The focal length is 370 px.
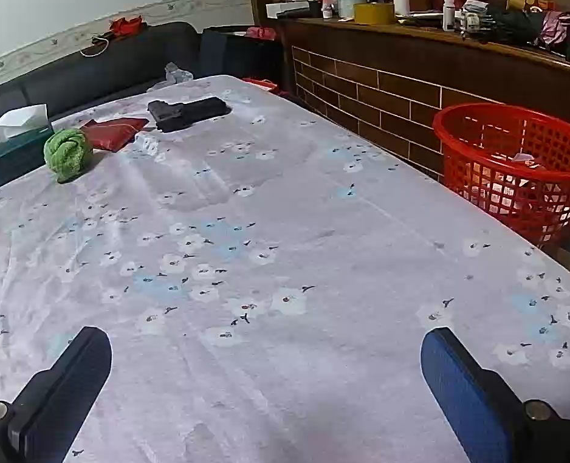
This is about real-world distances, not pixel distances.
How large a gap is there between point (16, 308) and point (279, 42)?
1388 millimetres

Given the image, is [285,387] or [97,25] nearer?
[285,387]

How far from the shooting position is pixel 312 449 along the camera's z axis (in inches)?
6.28

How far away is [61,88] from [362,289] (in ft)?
5.180

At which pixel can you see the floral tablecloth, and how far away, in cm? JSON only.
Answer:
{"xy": [238, 274], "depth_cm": 27.2}

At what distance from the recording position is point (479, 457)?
0.067m

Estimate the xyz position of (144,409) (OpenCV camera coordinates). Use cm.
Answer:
(-7.8, 10.1, 18.4)

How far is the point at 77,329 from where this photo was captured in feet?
0.769

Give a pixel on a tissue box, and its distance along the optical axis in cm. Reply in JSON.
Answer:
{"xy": [17, 149], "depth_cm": 48.1}

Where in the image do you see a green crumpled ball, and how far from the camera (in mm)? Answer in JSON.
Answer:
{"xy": [65, 154], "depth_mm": 435}

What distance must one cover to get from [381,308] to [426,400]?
0.070 metres

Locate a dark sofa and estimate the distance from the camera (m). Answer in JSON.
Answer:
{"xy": [37, 92], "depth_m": 1.259}

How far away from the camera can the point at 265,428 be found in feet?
0.563

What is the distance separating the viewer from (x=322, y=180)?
14.35 inches

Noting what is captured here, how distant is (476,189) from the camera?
1.090 feet

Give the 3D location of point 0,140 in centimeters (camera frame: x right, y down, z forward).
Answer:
(-48.5, -15.4, 49.1)

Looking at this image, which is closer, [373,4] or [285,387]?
[285,387]

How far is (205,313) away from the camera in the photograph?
0.243 meters

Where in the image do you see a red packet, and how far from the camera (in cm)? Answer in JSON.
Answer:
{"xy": [115, 132], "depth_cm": 53.1}

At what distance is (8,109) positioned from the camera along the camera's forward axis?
1214 mm

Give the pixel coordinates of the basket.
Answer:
[521, 164]

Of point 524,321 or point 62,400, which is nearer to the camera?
point 62,400

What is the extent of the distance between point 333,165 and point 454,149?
127mm
